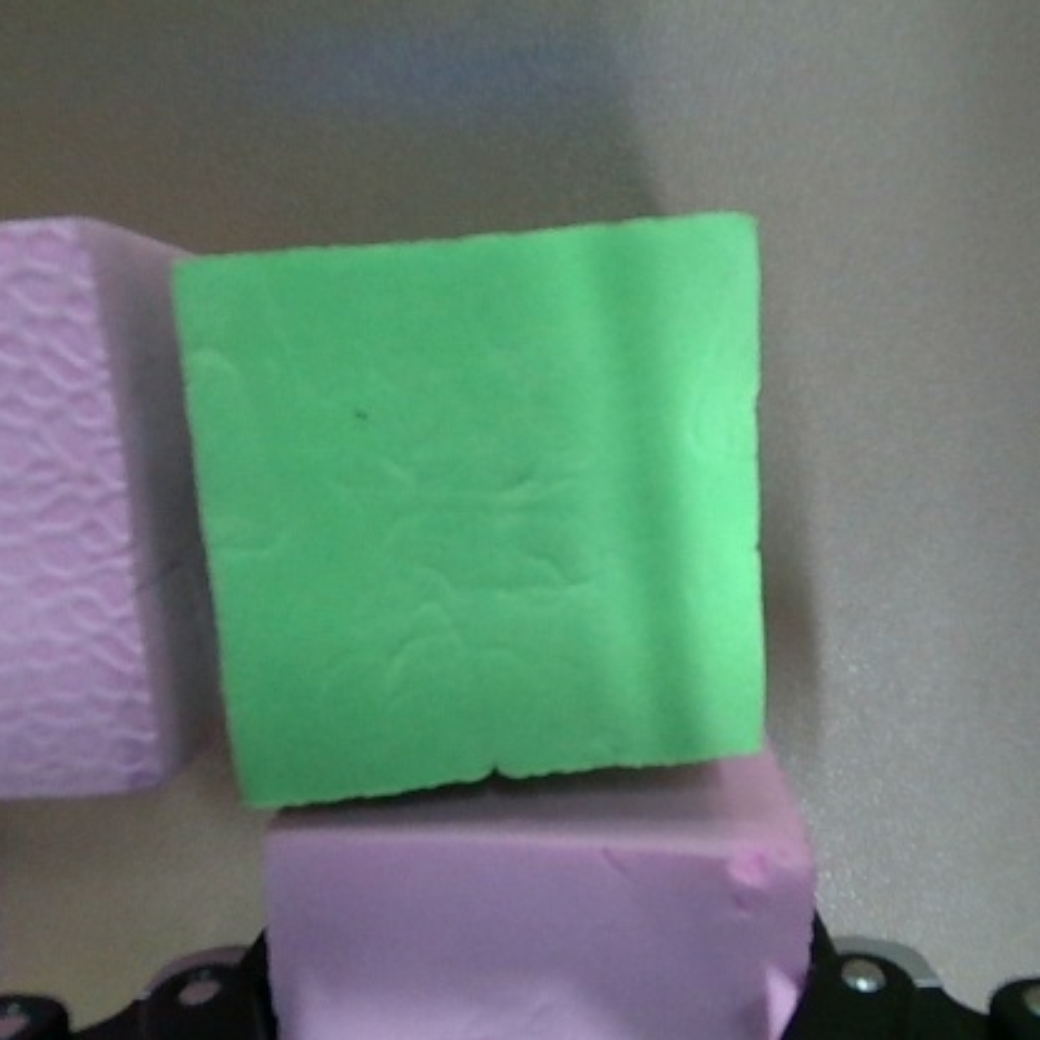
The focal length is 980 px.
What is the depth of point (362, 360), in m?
0.100
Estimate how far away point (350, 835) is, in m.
0.105
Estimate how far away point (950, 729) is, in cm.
17.2
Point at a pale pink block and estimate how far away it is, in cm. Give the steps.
Location: (556, 945)
Opposite edges: (275, 988), (810, 928)
Span in pixels = sqrt((810 - 275)^2 + (988 - 928)^2) = 538 px
Actual span ≈ 6.0 cm
Depth = focal length * actual span / span in pixels = 980 * 6.0 / 538 = 10.9 cm
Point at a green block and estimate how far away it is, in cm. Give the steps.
Location: (473, 448)
Opposite edges: (208, 534), (756, 487)
Span in pixels = sqrt((756 - 208)^2 + (534 - 487)^2) = 550 px
Actual span ≈ 5.8 cm
Depth = focal length * actual span / span in pixels = 980 * 5.8 / 550 = 10.3 cm
